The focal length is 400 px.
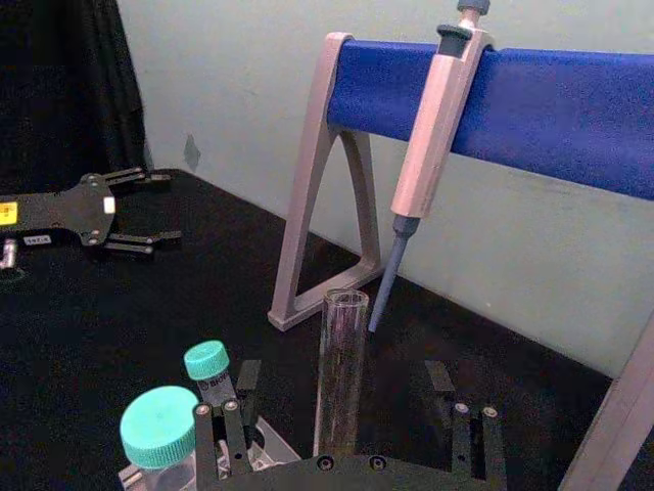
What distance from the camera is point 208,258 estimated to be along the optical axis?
1.781ft

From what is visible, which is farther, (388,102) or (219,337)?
(219,337)

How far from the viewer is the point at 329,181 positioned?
550mm

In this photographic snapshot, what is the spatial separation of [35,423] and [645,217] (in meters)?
0.513

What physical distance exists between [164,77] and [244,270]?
48.5 centimetres

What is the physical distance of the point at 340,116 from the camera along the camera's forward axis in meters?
0.337

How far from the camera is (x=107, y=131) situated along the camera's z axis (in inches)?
34.24

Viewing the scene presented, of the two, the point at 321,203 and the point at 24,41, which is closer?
the point at 321,203

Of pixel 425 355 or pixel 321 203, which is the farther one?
pixel 321 203

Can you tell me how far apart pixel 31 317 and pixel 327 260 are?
34.6 centimetres

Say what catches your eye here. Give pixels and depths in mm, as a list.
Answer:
- tube (342, 348): 156 mm

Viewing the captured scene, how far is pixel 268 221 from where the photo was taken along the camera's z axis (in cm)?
63.8

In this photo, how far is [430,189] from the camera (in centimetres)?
26.7

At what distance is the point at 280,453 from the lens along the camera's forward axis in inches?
8.86

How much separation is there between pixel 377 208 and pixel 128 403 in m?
0.338

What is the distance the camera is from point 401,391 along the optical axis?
0.350 m

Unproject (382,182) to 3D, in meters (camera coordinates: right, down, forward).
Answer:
(0.070, -0.076, 0.485)

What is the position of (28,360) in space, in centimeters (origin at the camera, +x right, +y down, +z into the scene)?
(-28.4, 11.0, 38.1)
